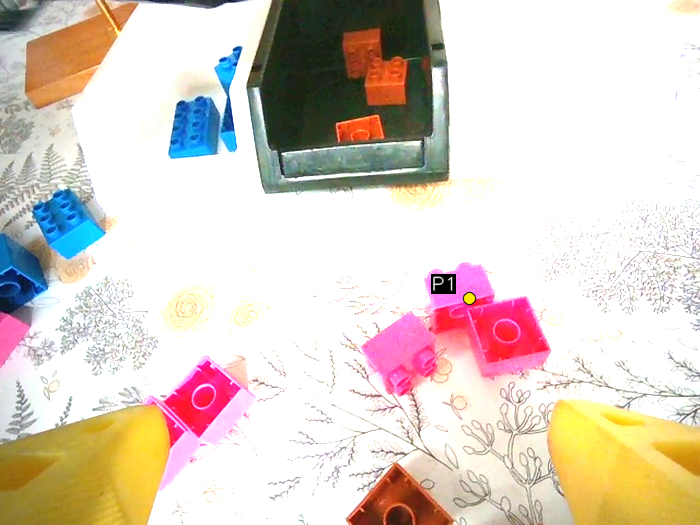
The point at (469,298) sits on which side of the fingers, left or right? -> right
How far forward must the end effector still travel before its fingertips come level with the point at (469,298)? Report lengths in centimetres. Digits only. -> 11.4
